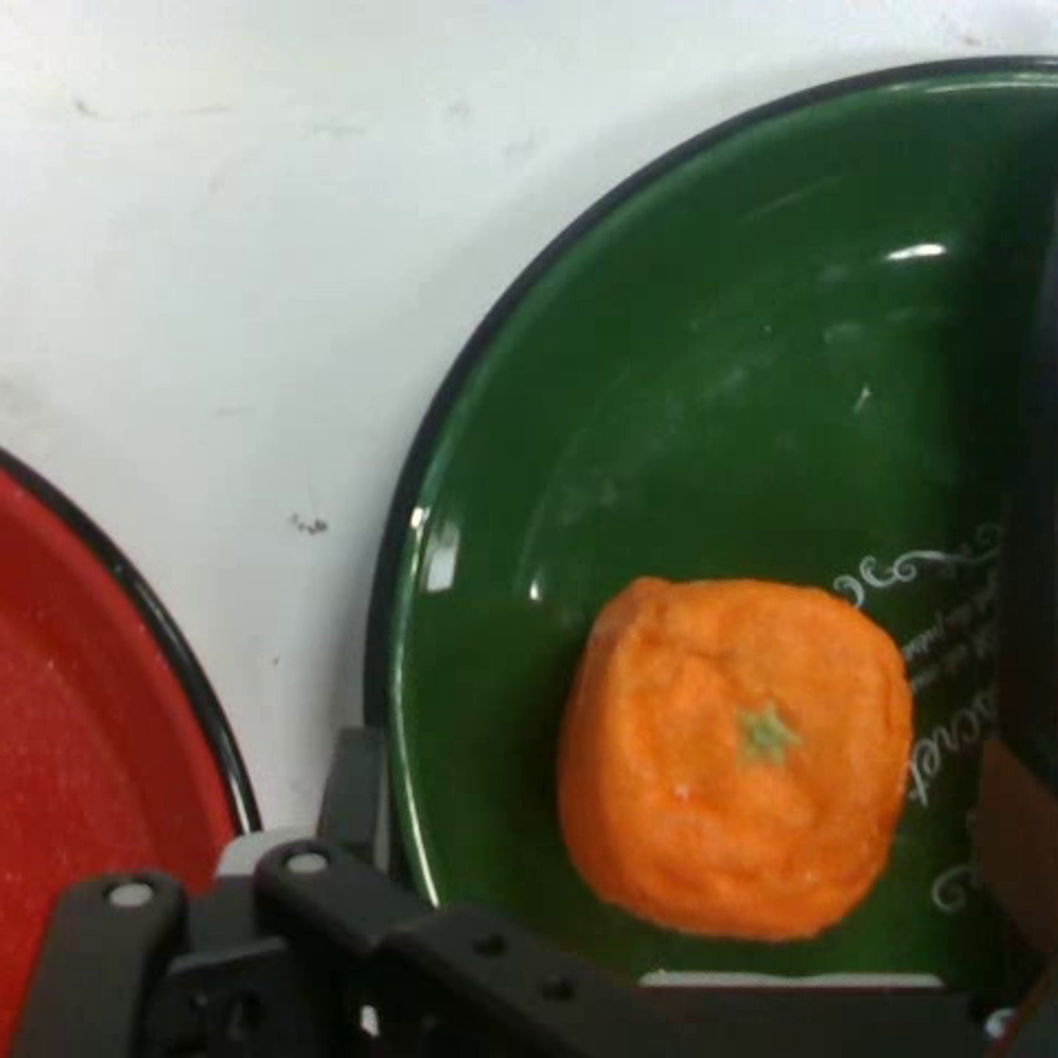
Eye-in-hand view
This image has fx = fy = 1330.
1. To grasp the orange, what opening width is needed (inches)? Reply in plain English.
Edge to edge, the orange spans 2.1 inches.
